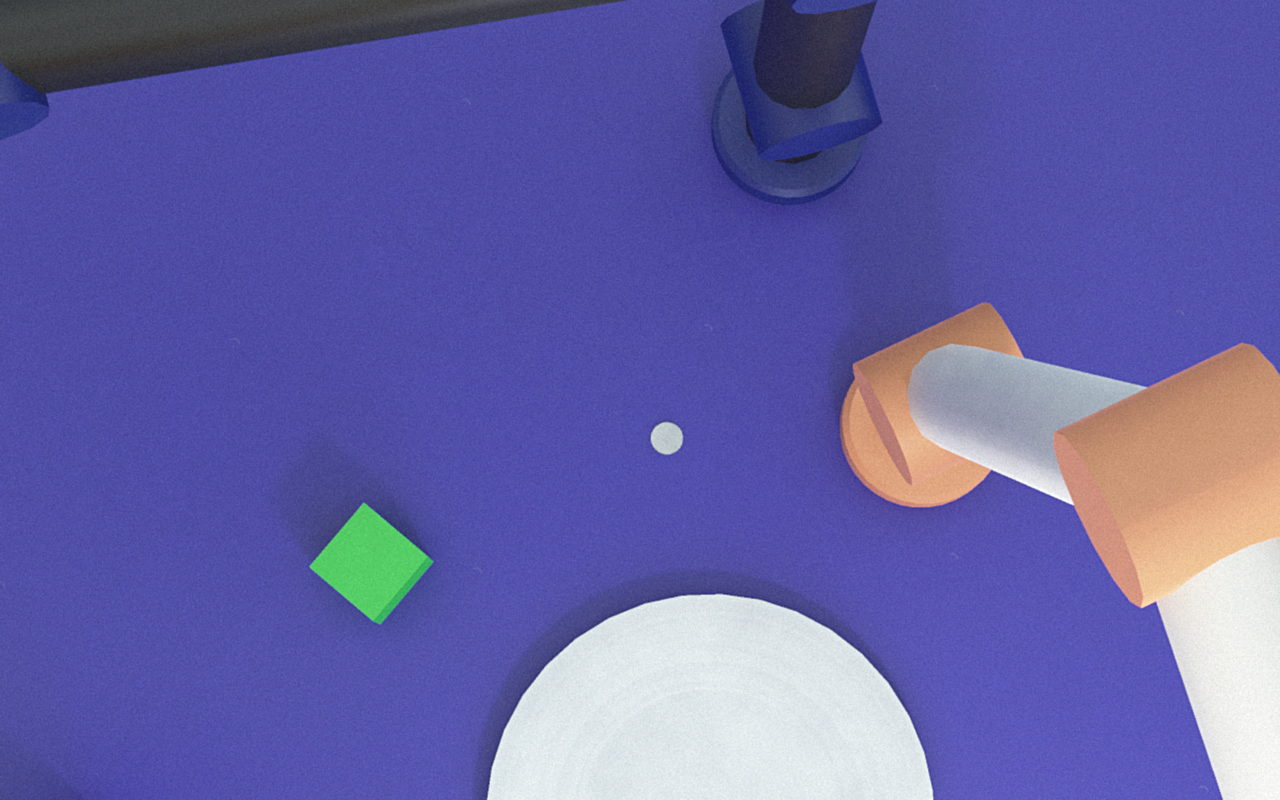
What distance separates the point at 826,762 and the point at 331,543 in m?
0.326

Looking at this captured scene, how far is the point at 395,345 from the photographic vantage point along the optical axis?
1910mm

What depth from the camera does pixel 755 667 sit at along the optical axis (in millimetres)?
1878

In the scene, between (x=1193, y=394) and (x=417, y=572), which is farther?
(x=417, y=572)

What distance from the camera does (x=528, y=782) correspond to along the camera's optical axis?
1866 mm

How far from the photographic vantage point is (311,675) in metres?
1.888

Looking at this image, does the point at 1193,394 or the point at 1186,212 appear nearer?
the point at 1193,394

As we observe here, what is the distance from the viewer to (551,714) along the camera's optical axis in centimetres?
187.0

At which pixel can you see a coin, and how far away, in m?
(666, 438), 1.901 m

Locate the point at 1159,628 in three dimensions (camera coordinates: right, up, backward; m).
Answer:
(0.316, -0.139, -1.890)

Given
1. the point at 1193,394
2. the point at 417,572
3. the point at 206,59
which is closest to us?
the point at 1193,394

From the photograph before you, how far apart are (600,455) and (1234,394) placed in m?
0.771

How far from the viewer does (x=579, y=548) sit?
189.6cm

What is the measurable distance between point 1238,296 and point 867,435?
0.251m

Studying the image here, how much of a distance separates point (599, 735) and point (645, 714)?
3.1cm

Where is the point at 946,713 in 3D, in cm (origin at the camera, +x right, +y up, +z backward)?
(18.6, -19.0, -188.4)

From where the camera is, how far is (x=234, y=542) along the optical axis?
189.7cm

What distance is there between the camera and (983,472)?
1.867 m
